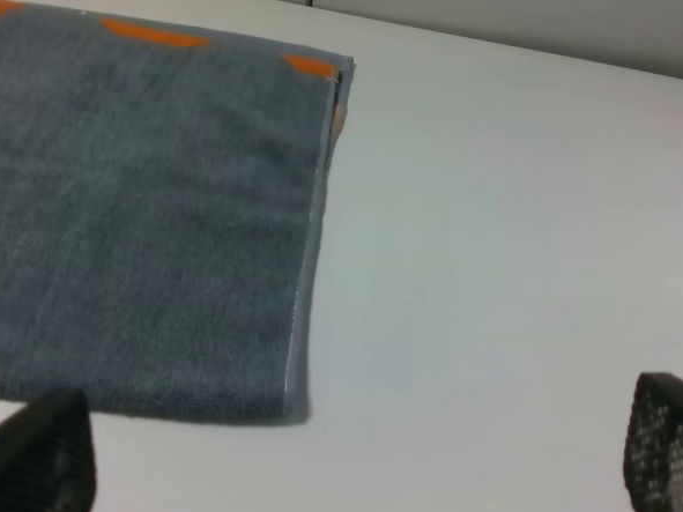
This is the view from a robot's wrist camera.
(1) For the spot at pixel 403,190 and the spot at pixel 424,45, whose distance to the camera is larger?
Solution: spot at pixel 424,45
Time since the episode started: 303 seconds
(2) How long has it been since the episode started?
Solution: It has been 303 seconds since the episode started.
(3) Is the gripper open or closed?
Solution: The gripper is open.
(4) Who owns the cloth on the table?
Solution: Can't tell from the photo
(5) Let me know the depth of the towel at 142,203. (in inches) Leave out the unit.
Solution: 18.4
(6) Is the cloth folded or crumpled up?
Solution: Folded
